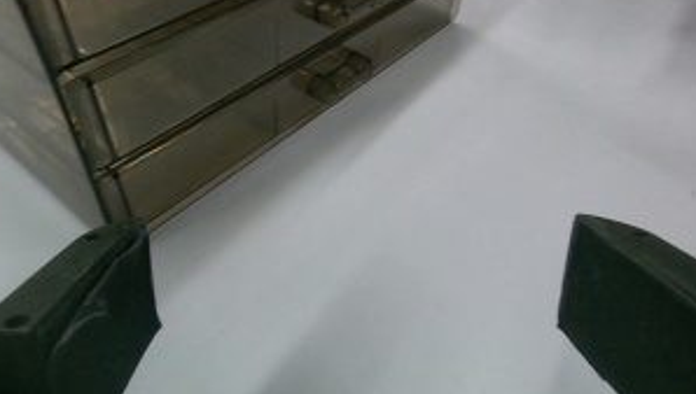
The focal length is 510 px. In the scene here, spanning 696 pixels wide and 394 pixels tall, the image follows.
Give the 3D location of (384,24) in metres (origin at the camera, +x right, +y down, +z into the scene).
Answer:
(0.016, -0.080, 0.240)

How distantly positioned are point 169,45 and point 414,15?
5.87 inches

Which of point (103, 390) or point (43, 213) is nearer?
point (103, 390)

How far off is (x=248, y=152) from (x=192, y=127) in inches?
1.40

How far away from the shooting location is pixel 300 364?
151mm

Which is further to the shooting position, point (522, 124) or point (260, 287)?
point (522, 124)

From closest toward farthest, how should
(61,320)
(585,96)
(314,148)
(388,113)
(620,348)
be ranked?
(61,320) → (620,348) → (314,148) → (388,113) → (585,96)

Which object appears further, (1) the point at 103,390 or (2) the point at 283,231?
(2) the point at 283,231

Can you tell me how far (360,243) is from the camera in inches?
7.31

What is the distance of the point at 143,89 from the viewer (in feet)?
0.48

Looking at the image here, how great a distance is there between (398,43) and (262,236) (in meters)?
0.13

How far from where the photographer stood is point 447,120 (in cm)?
24.0

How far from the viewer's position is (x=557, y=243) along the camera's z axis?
7.79 inches

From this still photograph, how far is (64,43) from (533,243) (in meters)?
0.17

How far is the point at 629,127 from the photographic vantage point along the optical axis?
0.25m

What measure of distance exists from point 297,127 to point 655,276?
165mm

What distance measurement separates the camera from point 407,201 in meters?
0.20

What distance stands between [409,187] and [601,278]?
0.12 metres

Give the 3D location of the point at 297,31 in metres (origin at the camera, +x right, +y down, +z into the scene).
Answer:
(-0.019, -0.062, 0.191)

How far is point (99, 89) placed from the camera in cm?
13.4

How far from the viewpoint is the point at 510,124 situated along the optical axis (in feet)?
0.80

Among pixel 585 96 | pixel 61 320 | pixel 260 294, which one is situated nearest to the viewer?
pixel 61 320

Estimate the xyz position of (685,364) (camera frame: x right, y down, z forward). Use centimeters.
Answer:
(4.6, 2.3, 7.2)
